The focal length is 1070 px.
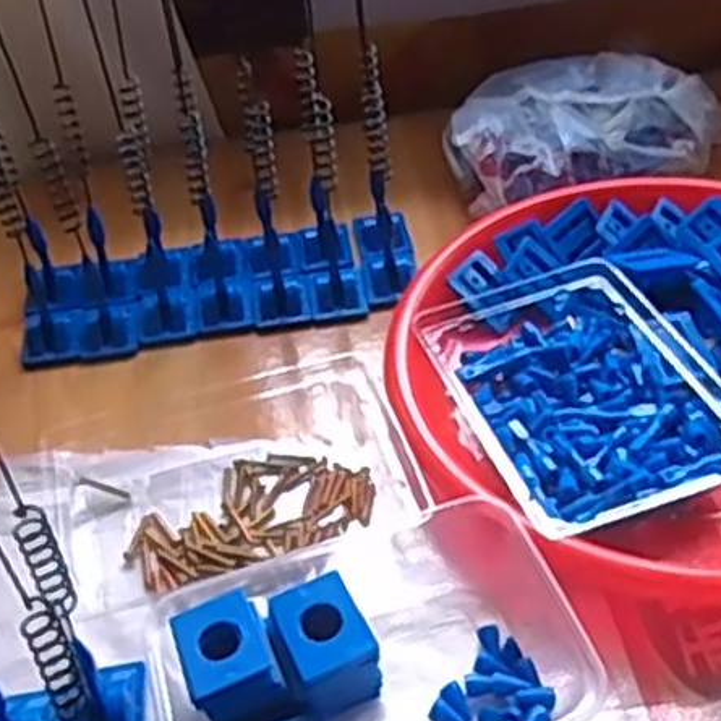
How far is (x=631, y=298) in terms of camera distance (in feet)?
1.900

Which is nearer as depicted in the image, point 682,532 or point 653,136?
point 682,532

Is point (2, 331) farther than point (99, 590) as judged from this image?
Yes

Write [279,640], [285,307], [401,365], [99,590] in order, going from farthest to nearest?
[285,307], [401,365], [99,590], [279,640]

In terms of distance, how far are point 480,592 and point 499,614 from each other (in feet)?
0.047

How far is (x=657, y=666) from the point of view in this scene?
46.0 centimetres

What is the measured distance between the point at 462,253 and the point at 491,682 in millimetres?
267

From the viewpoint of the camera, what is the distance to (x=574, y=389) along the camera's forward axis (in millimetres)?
560

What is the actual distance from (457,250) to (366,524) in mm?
186

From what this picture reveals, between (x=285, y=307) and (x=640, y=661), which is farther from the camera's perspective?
(x=285, y=307)

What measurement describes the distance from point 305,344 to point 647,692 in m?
0.281

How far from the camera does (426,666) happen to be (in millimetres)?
472

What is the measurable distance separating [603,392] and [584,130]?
0.208 m

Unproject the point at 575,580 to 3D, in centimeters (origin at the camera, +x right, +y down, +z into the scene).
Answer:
(9.8, 9.9, 48.8)

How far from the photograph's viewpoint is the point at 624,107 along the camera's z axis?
70.5 centimetres

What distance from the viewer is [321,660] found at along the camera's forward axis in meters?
0.432

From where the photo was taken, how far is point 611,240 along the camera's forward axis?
642 mm

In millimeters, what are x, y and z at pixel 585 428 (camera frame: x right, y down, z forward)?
(112, 34, 531)

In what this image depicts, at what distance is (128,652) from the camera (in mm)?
486

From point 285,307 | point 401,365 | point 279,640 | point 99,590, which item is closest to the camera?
point 279,640

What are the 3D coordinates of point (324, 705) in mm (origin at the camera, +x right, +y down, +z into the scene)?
(-14, 138, 438)

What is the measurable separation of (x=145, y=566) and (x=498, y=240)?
27.9 cm

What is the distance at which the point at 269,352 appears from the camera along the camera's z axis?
630 mm
